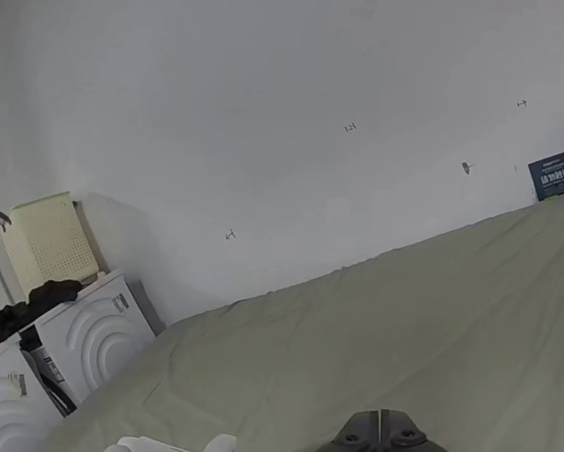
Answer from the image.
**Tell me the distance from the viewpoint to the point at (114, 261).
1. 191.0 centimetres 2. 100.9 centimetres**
1

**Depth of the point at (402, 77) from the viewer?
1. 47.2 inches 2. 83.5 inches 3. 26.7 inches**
1

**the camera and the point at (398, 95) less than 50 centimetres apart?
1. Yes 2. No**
2

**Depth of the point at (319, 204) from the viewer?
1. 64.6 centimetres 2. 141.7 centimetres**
2

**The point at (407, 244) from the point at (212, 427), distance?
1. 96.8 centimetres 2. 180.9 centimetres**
1

